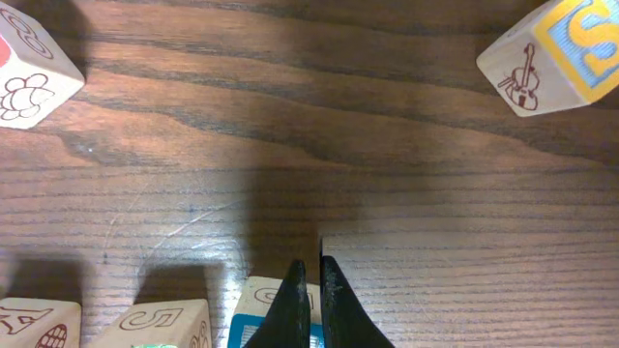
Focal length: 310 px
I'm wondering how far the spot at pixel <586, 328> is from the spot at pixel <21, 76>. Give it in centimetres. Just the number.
22.4

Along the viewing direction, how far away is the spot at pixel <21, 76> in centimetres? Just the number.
9.5

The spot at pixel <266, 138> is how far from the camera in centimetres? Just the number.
12.1

